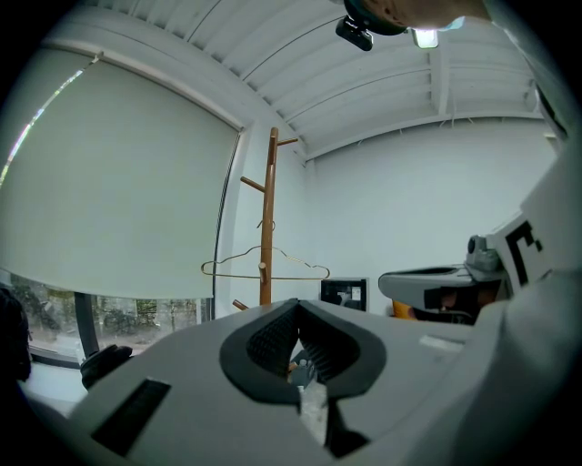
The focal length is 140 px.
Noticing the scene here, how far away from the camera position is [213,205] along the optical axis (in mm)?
1011

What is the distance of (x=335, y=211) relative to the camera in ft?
5.484

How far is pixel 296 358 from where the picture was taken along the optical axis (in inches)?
42.96

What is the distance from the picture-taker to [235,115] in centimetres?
113.3

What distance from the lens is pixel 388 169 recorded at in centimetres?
135.8

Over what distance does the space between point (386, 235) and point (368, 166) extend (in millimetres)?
904

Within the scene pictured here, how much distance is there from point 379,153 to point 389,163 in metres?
0.210

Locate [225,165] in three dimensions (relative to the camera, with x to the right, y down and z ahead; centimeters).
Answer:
(-63.9, -62.6, 113.3)

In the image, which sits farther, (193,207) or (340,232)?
(340,232)

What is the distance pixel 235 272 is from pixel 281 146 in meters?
1.556

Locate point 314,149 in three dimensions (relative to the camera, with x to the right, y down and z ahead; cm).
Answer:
(31.5, -124.4, 187.8)

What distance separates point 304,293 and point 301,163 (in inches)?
71.39

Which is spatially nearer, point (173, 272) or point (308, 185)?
point (173, 272)

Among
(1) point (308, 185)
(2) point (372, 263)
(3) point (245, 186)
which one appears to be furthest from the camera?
(1) point (308, 185)

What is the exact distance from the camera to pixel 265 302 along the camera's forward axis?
351mm

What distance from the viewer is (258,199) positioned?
1130 millimetres

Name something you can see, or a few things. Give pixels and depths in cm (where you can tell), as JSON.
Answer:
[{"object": "clothes hanger", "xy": [291, 278]}, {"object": "coat stand", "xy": [267, 210], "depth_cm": 41.0}]

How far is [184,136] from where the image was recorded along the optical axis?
804 millimetres
